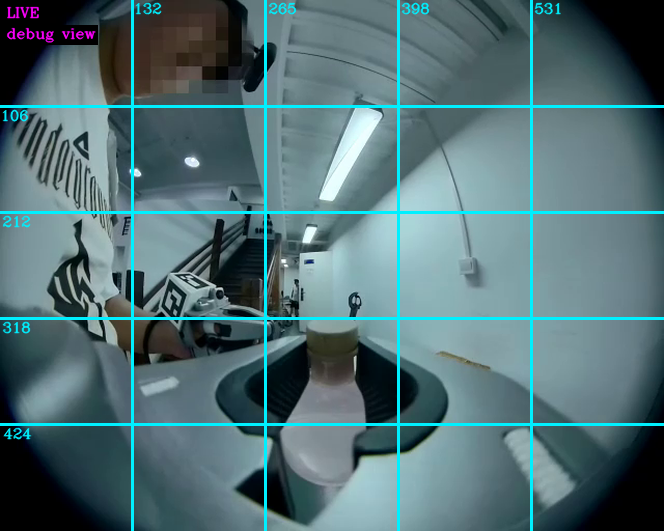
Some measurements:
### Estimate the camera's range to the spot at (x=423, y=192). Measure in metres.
1.08

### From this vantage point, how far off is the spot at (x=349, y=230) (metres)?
2.77

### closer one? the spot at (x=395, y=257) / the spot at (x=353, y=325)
spot at (x=353, y=325)

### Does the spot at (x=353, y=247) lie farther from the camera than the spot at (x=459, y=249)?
Yes.

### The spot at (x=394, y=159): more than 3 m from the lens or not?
No.

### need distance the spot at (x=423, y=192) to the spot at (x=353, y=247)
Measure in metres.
1.57

